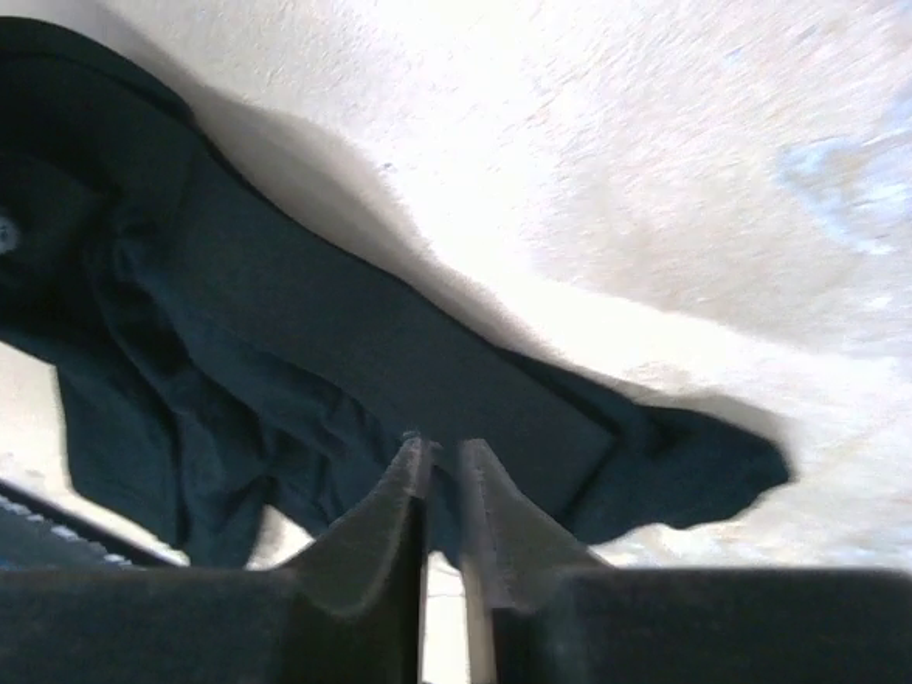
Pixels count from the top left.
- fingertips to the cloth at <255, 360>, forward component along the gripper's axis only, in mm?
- Around 56 mm
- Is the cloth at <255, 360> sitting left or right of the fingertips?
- Left
